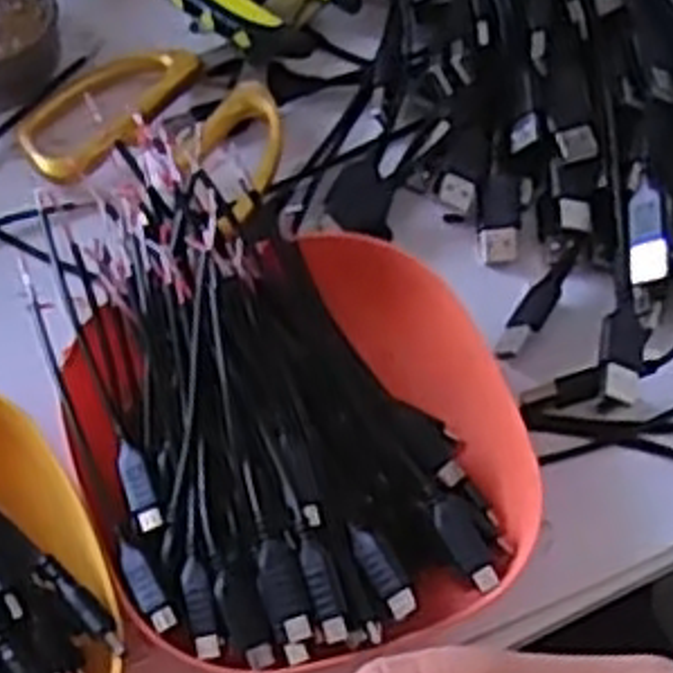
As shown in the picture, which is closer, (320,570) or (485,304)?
(320,570)

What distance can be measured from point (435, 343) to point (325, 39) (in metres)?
0.156

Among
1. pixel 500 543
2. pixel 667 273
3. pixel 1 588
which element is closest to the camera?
pixel 1 588

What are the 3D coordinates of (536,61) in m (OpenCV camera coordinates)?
(0.073, -0.100, 0.478)

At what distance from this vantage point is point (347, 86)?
0.494 metres

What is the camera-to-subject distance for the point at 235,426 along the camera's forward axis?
1.237 ft

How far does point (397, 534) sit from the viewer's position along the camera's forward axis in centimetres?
38.5

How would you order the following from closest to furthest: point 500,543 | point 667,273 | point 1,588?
point 1,588 → point 500,543 → point 667,273

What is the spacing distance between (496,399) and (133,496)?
0.119 meters

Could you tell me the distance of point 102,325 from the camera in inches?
15.88

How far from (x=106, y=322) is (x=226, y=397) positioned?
0.053 metres

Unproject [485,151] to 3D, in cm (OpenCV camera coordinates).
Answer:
(5.4, -6.7, 47.2)

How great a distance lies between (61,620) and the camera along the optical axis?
0.355 m

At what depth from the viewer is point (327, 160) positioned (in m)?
0.478

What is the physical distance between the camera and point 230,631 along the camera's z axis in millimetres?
358

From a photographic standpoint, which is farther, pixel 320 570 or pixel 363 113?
pixel 363 113

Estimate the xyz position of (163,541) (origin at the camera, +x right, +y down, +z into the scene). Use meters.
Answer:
(-0.052, 0.061, 0.370)

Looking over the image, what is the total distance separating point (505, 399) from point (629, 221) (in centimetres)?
8.9

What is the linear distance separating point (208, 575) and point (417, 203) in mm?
177

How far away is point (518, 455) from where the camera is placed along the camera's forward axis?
1.298 feet

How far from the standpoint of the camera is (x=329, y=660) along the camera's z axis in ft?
1.175
